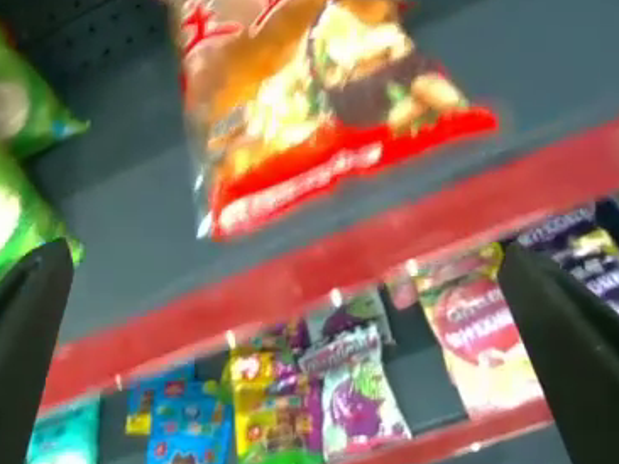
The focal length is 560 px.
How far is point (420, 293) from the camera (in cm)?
68.7
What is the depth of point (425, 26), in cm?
38.0
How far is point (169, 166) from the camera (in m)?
0.408
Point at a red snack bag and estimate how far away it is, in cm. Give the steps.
Position in the image: (325, 88)
Edges: (183, 107), (437, 64)
Span in pixels = sqrt((437 - 183)**2 + (107 - 64)**2) = 258 px
Physical span ~ 15.1 cm
Distance = focal length * physical span / span in pixels = 560 * 15.1 / 258 = 32.8 cm
